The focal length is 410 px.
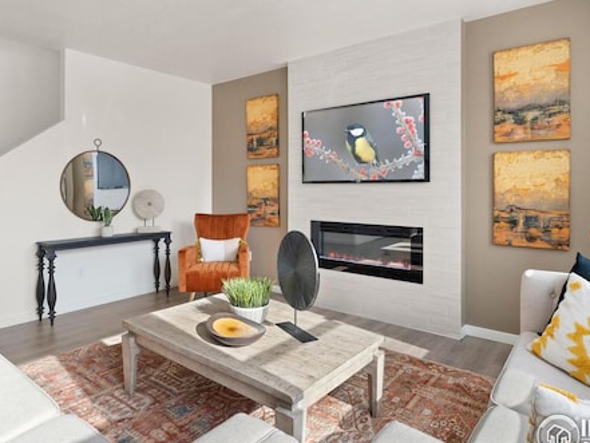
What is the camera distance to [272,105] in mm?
4500

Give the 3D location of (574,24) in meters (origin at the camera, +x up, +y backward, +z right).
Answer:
(1.37, -2.84, 1.93)

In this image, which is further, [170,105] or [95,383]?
[170,105]

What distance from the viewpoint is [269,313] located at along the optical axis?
2.42m

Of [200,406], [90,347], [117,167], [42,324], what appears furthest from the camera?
[117,167]

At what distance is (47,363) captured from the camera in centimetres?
266

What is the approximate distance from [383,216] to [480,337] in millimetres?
1218

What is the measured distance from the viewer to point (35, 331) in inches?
130

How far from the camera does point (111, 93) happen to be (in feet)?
13.4

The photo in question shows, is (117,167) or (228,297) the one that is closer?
(228,297)

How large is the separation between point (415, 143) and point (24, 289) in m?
3.69

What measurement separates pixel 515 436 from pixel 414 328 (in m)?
2.32

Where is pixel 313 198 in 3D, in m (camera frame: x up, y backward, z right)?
(0.24, -4.12, 0.18)

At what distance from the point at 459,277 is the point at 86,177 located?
140 inches

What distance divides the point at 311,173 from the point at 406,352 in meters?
1.91

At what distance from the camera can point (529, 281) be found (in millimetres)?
2162

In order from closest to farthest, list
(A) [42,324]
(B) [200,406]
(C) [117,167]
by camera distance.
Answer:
1. (B) [200,406]
2. (A) [42,324]
3. (C) [117,167]

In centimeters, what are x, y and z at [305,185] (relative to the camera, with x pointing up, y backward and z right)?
(38, -417, 10)

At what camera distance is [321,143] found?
3992 millimetres

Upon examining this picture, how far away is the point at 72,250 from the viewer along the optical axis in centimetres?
387

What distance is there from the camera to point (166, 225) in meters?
4.71

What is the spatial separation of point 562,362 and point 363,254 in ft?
7.18

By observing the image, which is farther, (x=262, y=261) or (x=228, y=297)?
(x=262, y=261)
